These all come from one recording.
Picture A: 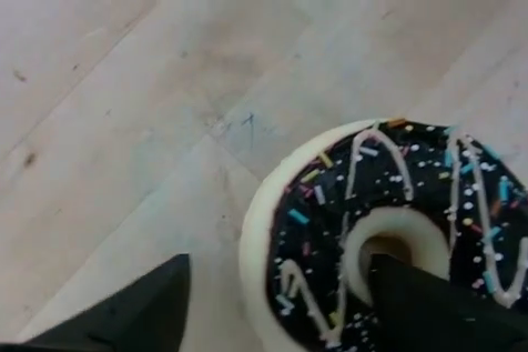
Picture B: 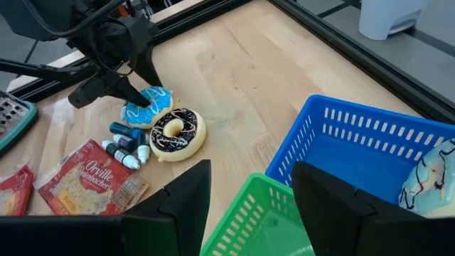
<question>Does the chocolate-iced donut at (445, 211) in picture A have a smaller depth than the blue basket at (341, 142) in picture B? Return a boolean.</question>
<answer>true</answer>
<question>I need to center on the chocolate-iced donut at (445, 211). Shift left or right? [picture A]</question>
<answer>right</answer>
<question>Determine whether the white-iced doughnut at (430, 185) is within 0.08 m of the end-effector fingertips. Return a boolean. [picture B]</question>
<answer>false</answer>
